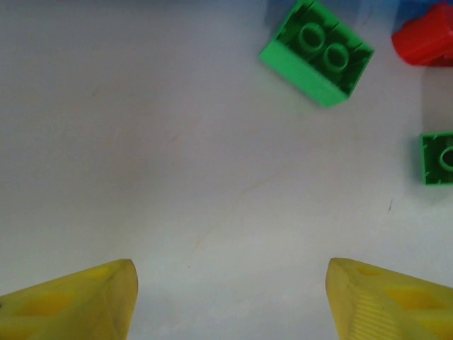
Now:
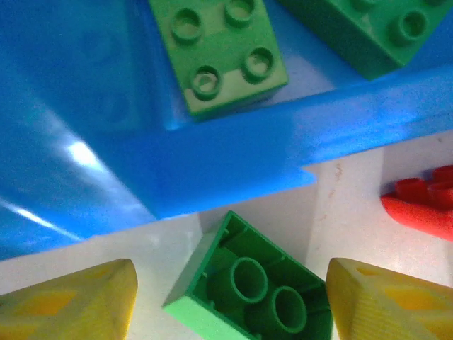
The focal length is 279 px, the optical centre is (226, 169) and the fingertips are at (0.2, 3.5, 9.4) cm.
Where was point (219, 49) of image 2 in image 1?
out of view
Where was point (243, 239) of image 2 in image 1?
[309, 14]
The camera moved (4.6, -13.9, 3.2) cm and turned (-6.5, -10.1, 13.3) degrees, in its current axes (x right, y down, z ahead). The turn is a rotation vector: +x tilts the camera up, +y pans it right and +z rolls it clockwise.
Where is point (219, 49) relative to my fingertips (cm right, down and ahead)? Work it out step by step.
In image 1: out of view, so can't triangulate
Estimated depth: about 7.7 cm
Right of the camera = (x - centre x) * depth / focal length = (219 - 226) * 7.7 / 279 = -0.2 cm
Down from the camera = (y - centre y) * depth / focal length = (49 - 169) * 7.7 / 279 = -3.3 cm
Offset = (right, down, depth) - fingertips = (-0.2, -3.3, 7.7) - (0.2, 3.5, 9.4) = (-0.4, -6.8, -1.7) cm
Between the fingers? no
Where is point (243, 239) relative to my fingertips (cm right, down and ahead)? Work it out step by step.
In image 1: (309, 14)
Lens distortion: small
Without the rotation = (309, 14) rotated by (6.5, 10.1, -13.3) degrees = (326, -66)
Disparity in y = -66 - 239 = -305 px
Pixels from centre = -66 - 169 = -235 px
Depth = (focal length * move down - pixels from centre * move ahead) / disparity = (279 * (-13.9) - (-235) * 3.2) / (-305) = (-3878.1 - (-752)) / (-305) = -3126.1 / (-305) = 10.2 cm
Right of the camera = (x - centre x) * depth / focal length = (243 - 226) * 10.2 / 279 = 0.6 cm
Down from the camera = (y - centre y) * depth / focal length = (239 - 169) * 10.2 / 279 = 2.6 cm
Offset = (right, down, depth) - fingertips = (0.6, 2.6, 10.2) - (0.2, 3.5, 9.4) = (0.4, -0.9, 0.8) cm
Between the fingers? maybe
